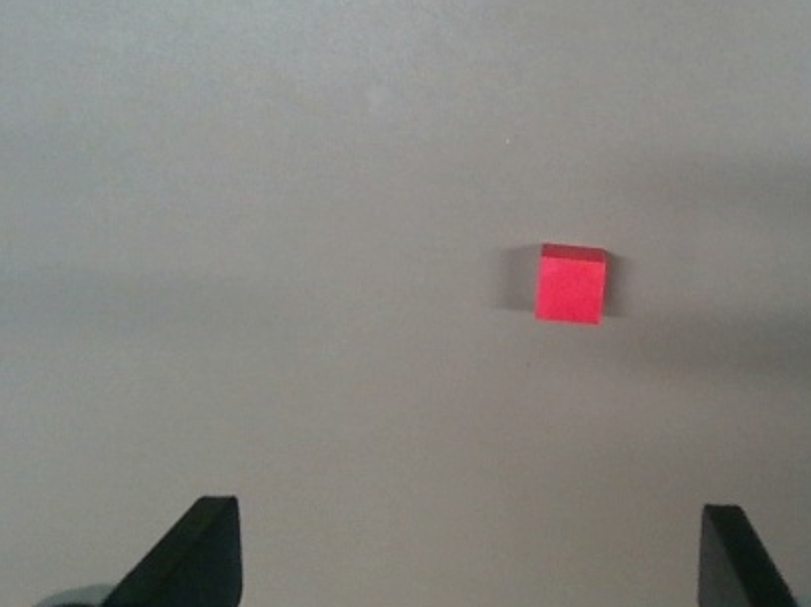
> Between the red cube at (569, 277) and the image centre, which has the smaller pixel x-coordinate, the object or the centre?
the centre
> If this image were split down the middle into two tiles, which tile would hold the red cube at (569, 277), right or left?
right
